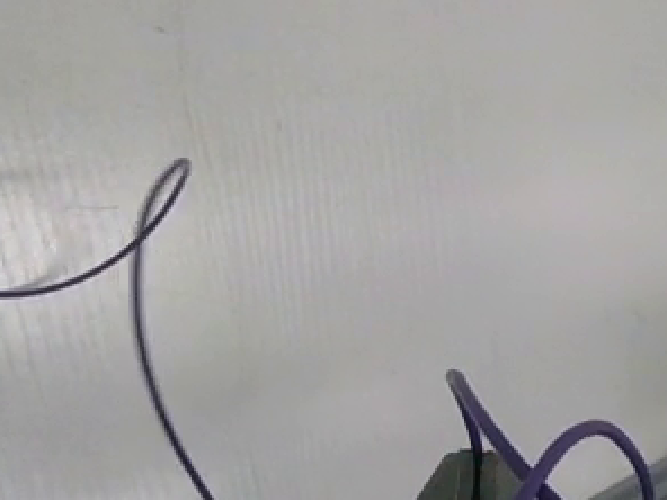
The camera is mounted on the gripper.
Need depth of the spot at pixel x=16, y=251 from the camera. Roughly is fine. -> Maybe 27 centimeters.
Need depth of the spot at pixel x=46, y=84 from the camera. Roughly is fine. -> Maybe 28 centimeters.
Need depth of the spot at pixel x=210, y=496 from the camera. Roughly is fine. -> Maybe 30 centimeters.
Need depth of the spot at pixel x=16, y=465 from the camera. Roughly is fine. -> Maybe 27 centimeters.
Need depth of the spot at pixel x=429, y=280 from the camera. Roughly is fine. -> Maybe 36 centimeters.
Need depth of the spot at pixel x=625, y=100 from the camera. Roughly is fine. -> Maybe 44 centimeters.
